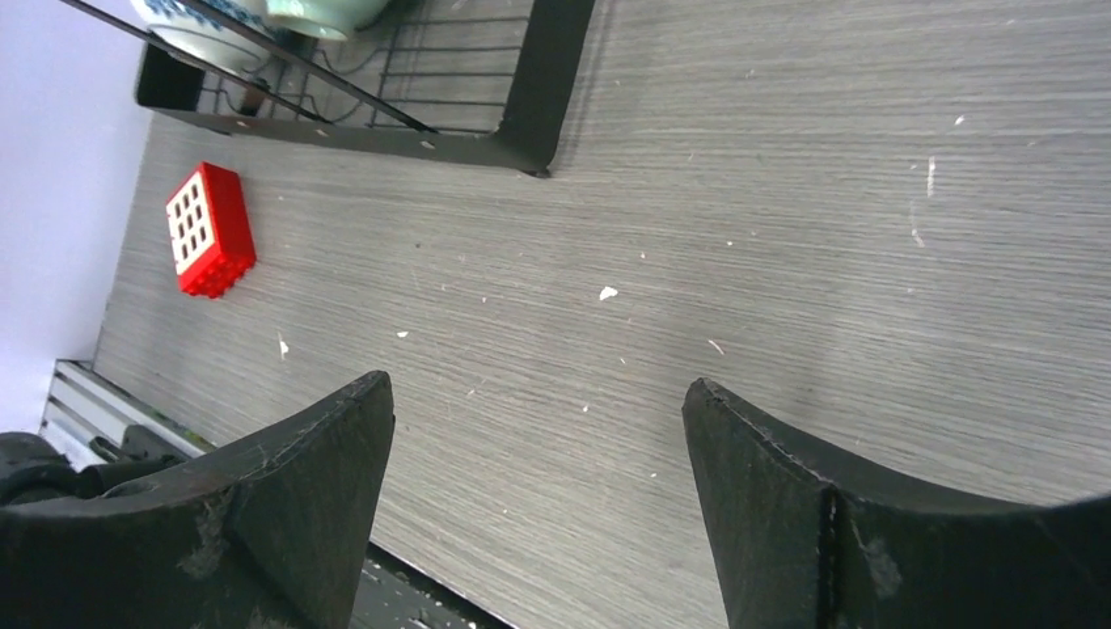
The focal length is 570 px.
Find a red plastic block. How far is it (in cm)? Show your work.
Position in the image: (206, 209)
Endpoints: (196, 171), (222, 294)
Span in the image = √((222 - 196)² + (294 - 171)²) = 126 px
Actual span ≈ 10.6 cm
Distance from the camera = focal length × actual span / span in the image = 570 × 10.6 / 126 = 48.0 cm
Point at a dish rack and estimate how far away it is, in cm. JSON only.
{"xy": [446, 88], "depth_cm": 38.2}
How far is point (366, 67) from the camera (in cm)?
42.7
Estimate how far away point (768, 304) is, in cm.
26.3
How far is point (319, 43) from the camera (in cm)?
46.5
